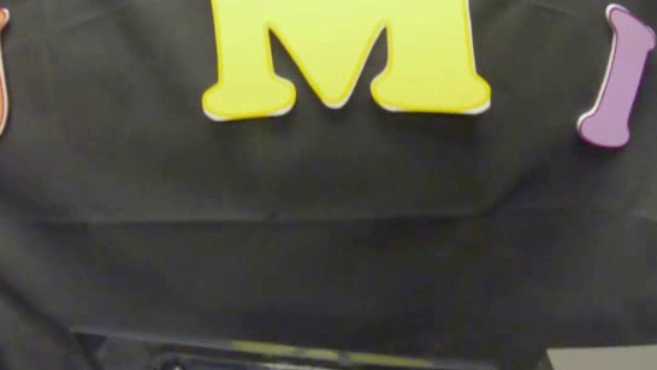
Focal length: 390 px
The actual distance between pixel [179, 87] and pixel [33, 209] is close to 356 mm.
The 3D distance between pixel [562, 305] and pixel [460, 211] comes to 313 mm.
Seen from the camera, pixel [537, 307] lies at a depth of 581 mm.
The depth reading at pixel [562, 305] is 580 mm.
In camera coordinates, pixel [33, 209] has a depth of 515 mm.
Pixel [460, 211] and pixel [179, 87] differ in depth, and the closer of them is pixel [179, 87].
